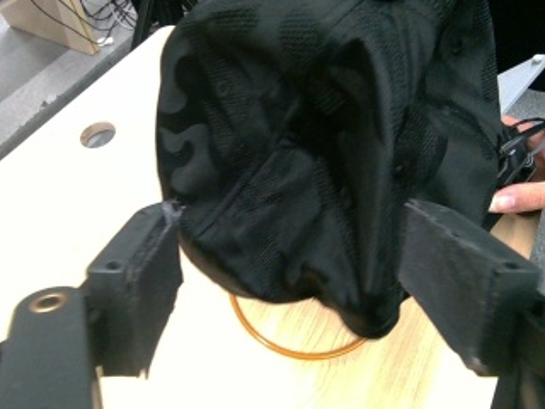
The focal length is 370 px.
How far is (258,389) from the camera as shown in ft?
1.030

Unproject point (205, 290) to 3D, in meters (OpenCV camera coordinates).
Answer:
(-0.067, 0.085, 0.362)

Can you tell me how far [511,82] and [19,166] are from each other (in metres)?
0.548

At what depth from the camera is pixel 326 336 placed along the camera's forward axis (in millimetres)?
334

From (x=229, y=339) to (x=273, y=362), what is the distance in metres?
0.044

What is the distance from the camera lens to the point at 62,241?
15.69 inches

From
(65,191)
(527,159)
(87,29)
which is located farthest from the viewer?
(87,29)

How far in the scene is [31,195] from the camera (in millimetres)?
436

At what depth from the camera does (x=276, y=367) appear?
32.3cm

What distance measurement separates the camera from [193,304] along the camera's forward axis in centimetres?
35.5

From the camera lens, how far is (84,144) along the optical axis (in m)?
0.480

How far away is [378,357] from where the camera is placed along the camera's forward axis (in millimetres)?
325

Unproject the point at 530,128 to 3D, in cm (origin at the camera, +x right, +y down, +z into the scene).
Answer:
(21.2, -6.2, 31.4)

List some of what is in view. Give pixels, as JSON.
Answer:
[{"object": "cap", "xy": [317, 154]}]

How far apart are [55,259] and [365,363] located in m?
0.331

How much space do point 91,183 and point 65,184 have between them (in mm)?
33

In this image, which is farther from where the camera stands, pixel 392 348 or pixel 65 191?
pixel 65 191

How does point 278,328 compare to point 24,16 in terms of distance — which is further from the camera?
point 24,16
